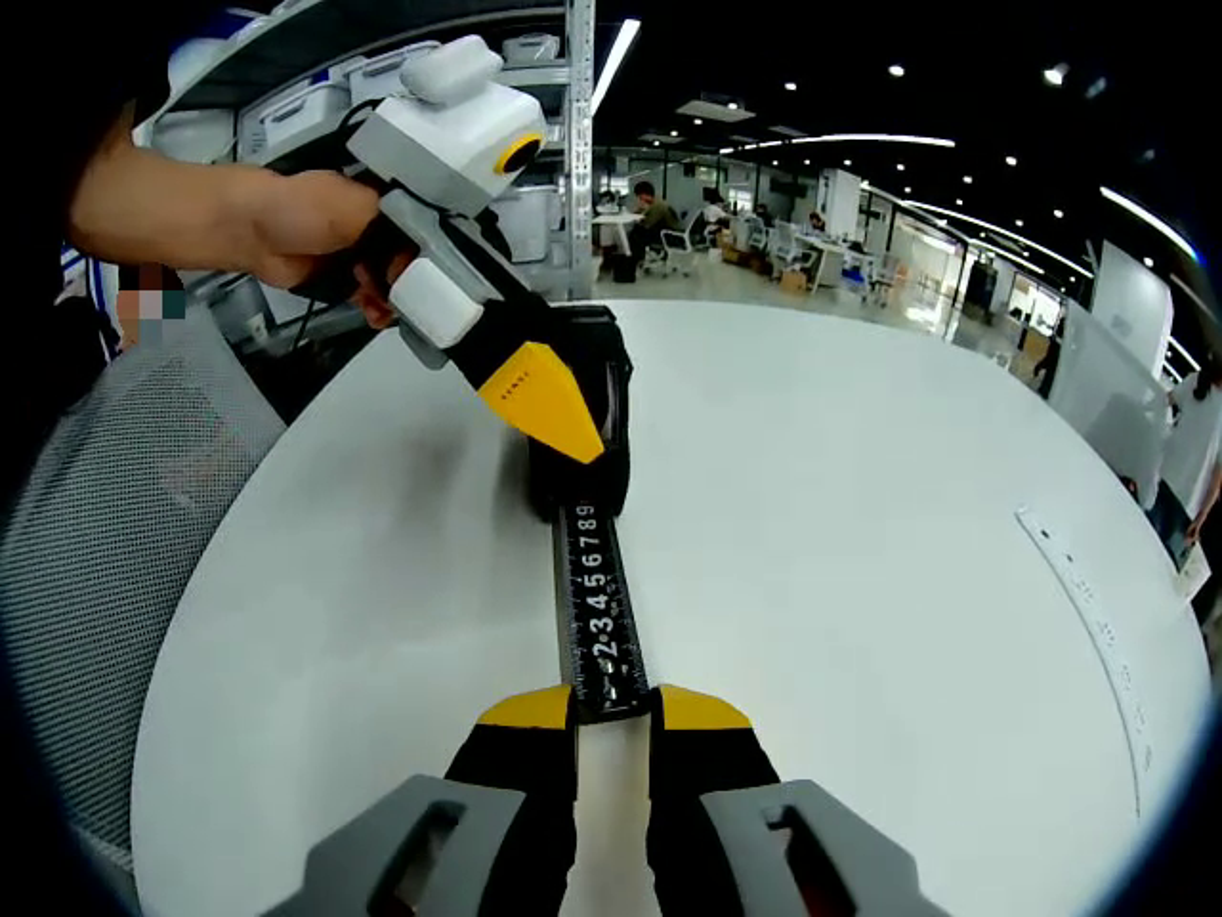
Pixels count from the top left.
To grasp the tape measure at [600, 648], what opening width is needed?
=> 2.5 cm
